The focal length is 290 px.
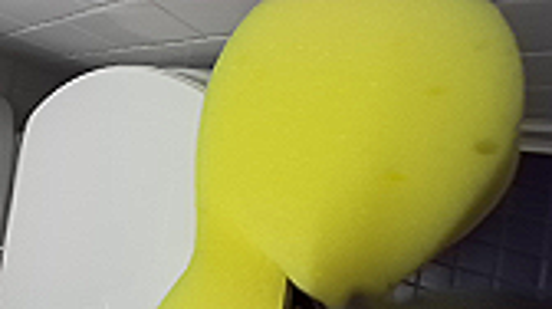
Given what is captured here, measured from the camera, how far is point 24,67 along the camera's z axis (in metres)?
0.605
